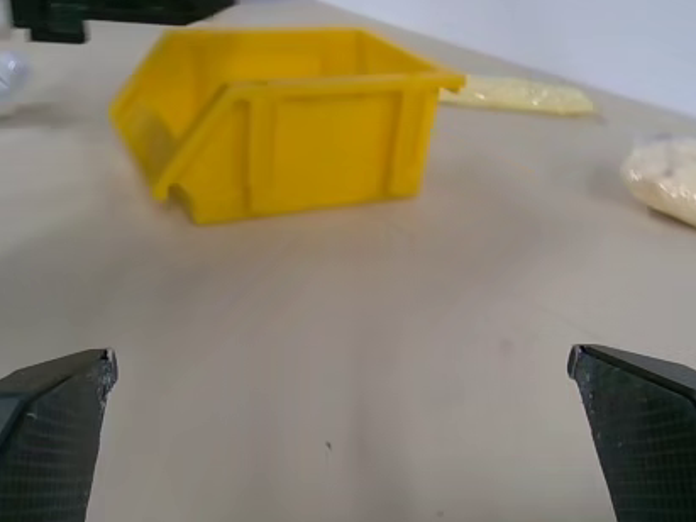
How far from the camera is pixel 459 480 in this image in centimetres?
23.5

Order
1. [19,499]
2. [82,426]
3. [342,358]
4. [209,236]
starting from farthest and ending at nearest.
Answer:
[209,236]
[342,358]
[82,426]
[19,499]

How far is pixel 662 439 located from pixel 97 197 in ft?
1.24

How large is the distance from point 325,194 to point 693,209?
23.4cm

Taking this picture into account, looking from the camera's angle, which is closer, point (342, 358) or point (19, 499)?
point (19, 499)

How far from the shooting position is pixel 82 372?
0.09m

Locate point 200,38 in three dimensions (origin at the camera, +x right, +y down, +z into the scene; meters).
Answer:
(-0.094, -0.141, 0.430)

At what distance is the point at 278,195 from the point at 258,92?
6.5 centimetres

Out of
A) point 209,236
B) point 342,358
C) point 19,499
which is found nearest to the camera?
point 19,499

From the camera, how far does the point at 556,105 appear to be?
63.9cm

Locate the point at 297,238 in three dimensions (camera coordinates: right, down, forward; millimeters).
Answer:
(-29, -13, 384)

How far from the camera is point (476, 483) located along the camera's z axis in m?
0.23

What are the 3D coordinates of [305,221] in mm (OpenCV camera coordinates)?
(-26, -23, 401)

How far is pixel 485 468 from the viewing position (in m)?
0.24

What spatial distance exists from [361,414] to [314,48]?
30.5 centimetres

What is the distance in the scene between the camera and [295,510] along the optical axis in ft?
0.70

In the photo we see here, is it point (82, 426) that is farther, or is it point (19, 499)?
point (82, 426)

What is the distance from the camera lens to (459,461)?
0.24 meters

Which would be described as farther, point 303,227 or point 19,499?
point 303,227

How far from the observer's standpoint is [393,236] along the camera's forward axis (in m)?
0.40

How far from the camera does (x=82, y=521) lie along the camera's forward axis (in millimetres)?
84

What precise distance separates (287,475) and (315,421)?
30 mm
